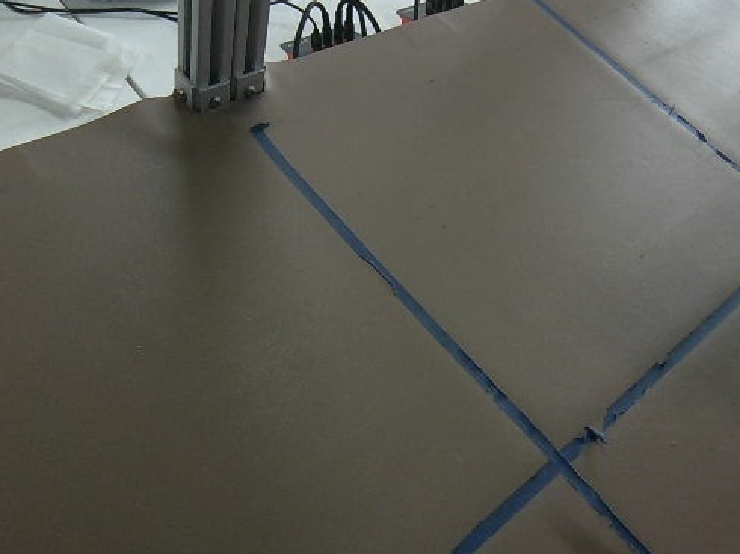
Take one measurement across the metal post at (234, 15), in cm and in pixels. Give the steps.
Physical size: about 6.6 cm
Endpoints: (179, 14), (268, 16)
Size in the image = sqrt((268 - 179)^2 + (16 - 14)^2) = 89 px
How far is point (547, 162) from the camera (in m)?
0.627
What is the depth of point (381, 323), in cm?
48.4
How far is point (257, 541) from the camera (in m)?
0.382
